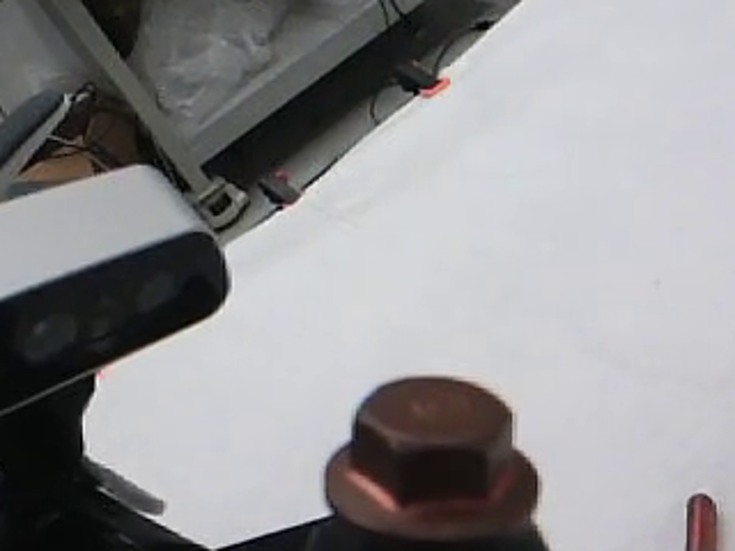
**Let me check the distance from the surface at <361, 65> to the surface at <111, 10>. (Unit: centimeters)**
Around 59.6 cm

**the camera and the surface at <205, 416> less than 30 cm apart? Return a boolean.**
False

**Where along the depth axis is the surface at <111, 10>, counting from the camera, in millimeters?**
Around 2676 mm

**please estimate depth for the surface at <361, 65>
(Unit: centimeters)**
Around 271.7 cm

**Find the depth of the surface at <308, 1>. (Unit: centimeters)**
Around 264.5 cm

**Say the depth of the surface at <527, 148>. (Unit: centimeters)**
Around 65.0 cm

